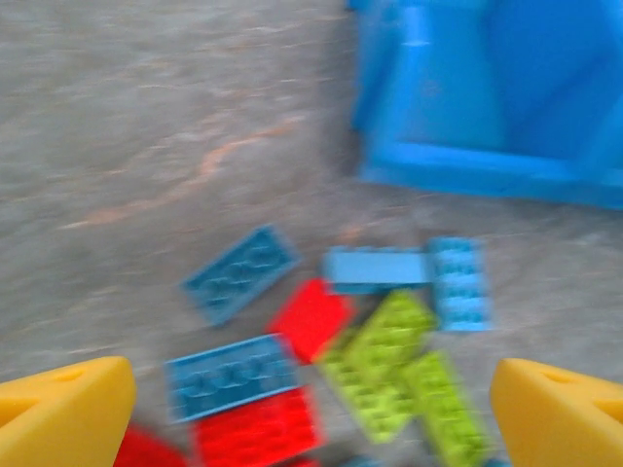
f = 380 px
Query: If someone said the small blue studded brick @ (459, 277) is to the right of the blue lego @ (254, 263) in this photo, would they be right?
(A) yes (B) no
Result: (A)
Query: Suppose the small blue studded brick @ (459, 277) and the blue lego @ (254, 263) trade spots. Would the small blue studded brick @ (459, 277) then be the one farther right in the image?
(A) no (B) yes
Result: (A)
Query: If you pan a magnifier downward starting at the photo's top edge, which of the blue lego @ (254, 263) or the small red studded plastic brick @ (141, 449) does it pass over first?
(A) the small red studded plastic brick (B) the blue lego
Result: (B)
